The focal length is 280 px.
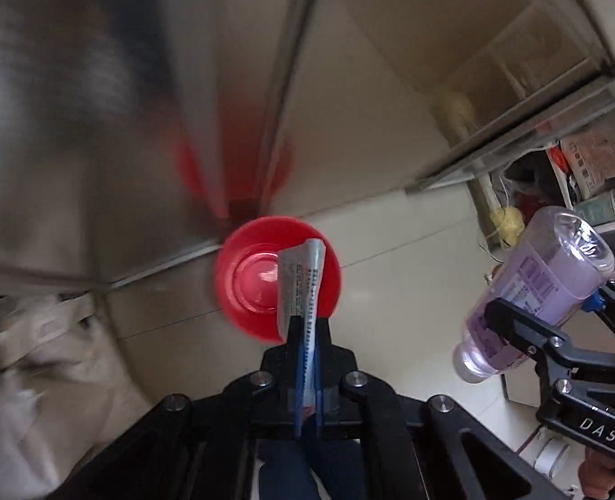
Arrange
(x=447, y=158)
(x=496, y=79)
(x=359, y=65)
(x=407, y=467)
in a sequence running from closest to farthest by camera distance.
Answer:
(x=407, y=467)
(x=359, y=65)
(x=496, y=79)
(x=447, y=158)

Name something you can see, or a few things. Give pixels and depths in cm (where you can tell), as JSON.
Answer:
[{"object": "red bin", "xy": [248, 279], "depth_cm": 59.8}, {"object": "crumpled whitish bag", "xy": [27, 382]}, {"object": "flat printed packet", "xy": [302, 282]}, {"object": "pale tiled floor", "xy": [398, 291], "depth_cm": 74.9}, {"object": "open shelf", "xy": [593, 174]}]

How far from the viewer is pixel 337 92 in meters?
0.195

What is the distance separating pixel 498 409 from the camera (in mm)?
785

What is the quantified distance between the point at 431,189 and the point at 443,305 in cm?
38.3

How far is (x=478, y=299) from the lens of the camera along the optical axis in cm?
83.3

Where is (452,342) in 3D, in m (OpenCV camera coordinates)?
(0.480, 0.304, 0.777)

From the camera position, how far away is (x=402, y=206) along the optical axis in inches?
31.39

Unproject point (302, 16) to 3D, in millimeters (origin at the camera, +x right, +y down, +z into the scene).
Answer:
(-3, -122, 105)

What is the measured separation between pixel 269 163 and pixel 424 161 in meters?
0.375

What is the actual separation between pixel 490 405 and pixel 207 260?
3.754 ft

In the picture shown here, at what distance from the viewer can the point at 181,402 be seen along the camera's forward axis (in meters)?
0.066

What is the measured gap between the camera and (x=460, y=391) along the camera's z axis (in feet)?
2.490

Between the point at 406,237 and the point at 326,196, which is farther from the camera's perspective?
the point at 406,237

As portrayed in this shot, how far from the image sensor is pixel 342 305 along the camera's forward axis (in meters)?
0.703

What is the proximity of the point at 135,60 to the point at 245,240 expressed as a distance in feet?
1.376

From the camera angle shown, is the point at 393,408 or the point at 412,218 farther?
the point at 412,218

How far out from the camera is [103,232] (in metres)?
0.267
